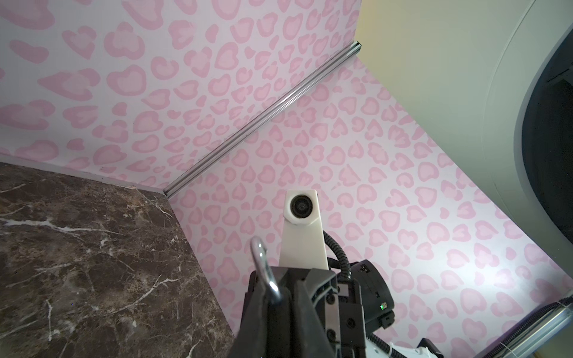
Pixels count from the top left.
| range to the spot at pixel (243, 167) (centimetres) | 81.4 |
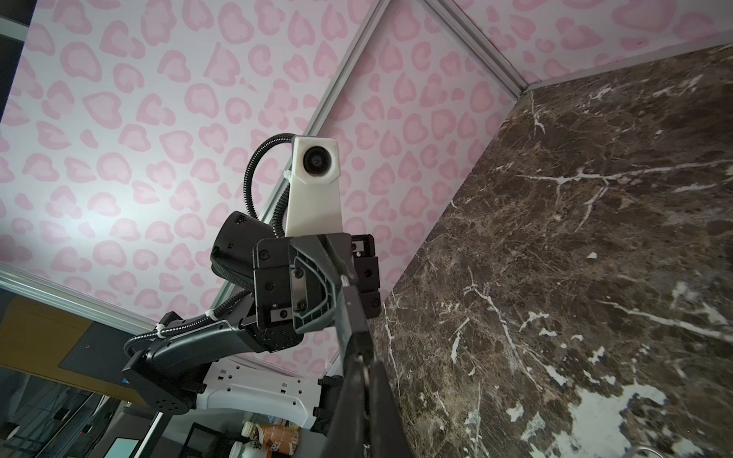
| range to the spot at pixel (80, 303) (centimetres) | 62.3 |
